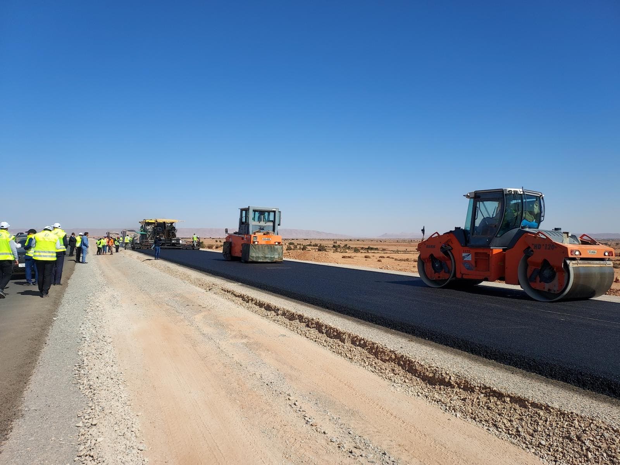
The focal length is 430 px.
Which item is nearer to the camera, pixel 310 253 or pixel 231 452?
pixel 231 452

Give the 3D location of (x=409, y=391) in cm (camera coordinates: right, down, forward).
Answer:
(99, 157, 430)

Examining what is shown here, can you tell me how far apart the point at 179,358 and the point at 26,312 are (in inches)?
179

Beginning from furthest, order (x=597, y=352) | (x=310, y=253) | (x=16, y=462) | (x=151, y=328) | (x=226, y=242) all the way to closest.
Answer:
(x=310, y=253) > (x=226, y=242) > (x=151, y=328) > (x=597, y=352) > (x=16, y=462)

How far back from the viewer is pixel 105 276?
600 inches

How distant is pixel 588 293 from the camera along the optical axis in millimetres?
9078

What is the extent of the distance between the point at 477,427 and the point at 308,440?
54.6 inches

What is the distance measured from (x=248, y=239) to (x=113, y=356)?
14819mm

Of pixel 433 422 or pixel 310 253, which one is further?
pixel 310 253

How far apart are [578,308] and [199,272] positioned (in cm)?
1229

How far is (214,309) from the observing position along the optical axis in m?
8.48

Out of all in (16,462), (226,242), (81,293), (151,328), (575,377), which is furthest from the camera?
(226,242)

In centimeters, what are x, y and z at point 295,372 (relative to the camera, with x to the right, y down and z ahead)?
(-16, 154, 476)

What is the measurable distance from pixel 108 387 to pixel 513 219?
925 centimetres

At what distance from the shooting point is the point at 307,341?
614 cm

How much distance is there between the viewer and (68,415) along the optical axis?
3621 mm

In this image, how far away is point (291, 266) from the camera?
19172 mm

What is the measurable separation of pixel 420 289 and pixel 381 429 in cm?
825

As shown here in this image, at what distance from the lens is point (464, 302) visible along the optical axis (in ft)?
29.8

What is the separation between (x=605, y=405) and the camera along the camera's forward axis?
3.82m

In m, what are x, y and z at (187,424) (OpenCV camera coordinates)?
(-0.98, 1.53, 3.46)

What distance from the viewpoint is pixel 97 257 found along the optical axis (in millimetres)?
26812

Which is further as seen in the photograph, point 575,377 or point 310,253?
point 310,253
